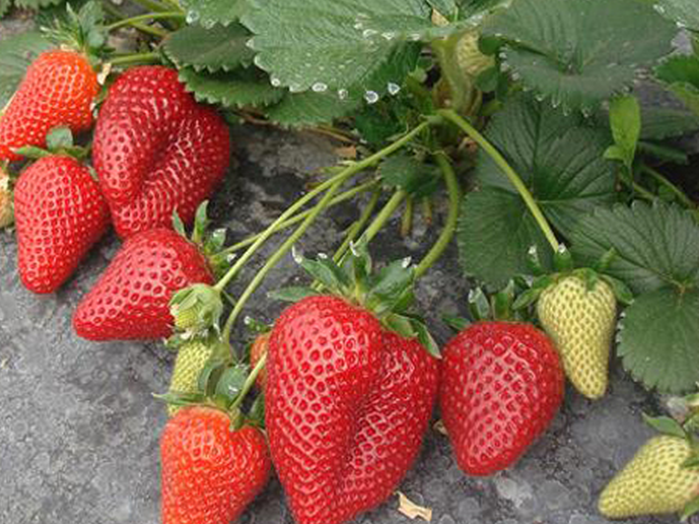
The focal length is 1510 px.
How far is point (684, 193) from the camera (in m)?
0.469
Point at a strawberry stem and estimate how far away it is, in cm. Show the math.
Pixel: (314, 195)
Opposite edges: (217, 285), (429, 119)
Span in the image = √((429 − 217)² + (285 − 119)²) = 269 px
True span ≈ 8.4 cm
Distance from the camera = focal length × true span ÷ span in the image = 1510 × 8.4 ÷ 269 = 47.2 cm
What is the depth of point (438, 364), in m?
0.411
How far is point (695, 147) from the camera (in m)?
0.477
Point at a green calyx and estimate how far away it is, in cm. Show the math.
Pixel: (367, 289)
Opposite edges: (296, 258), (438, 347)
Span in the image = √((438 − 296)² + (347 − 258)²) = 168 px
True span ≈ 4.4 cm
Distance from the camera = focal length × true span ÷ span in the image = 1510 × 4.4 ÷ 168 = 39.5 cm
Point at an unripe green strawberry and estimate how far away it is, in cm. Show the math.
Pixel: (580, 330)
Opposite edges: (569, 275), (594, 398)
Span in the image = √((594 − 569)² + (398 − 275)²) = 126 px
True span ≈ 3.4 cm
Distance from the camera = focal length × true span ÷ span in the image = 1510 × 3.4 ÷ 126 = 40.7 cm
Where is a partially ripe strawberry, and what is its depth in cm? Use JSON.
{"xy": [206, 479], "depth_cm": 39.7}
